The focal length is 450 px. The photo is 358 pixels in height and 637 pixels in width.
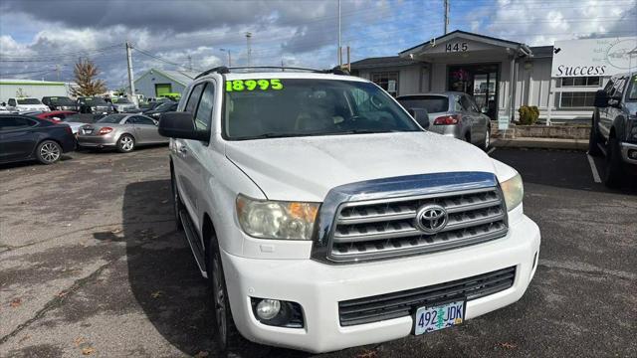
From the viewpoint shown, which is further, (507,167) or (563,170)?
(563,170)

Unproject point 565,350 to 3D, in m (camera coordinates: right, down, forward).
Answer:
(1.58, 1.10, 2.90)

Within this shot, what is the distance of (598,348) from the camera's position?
2.91m

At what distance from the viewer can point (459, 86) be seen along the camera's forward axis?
62.5ft

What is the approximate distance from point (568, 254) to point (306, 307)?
347 centimetres

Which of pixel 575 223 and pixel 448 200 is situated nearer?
pixel 448 200

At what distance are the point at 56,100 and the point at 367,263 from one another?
43.5 m

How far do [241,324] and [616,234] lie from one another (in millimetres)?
4667

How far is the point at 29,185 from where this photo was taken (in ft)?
32.4

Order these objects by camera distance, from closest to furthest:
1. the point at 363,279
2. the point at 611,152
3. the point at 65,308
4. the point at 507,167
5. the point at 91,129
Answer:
the point at 363,279, the point at 507,167, the point at 65,308, the point at 611,152, the point at 91,129

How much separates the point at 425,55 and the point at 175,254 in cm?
1518

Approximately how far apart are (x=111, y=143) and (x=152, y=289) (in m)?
12.5

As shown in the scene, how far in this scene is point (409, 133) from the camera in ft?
11.7

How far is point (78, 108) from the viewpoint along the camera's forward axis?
3306cm

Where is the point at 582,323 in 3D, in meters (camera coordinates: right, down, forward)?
(1.87, 1.03, 3.22)

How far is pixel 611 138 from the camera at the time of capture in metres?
7.56

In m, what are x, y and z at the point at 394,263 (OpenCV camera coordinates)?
(0.39, 0.43, 2.32)

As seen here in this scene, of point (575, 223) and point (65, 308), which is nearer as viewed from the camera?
point (65, 308)

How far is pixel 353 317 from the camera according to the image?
2.29 metres

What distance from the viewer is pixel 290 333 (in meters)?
2.28

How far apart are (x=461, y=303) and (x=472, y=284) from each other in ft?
0.43

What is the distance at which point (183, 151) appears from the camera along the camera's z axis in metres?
4.39

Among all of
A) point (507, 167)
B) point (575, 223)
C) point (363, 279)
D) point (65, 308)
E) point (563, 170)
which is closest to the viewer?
point (363, 279)
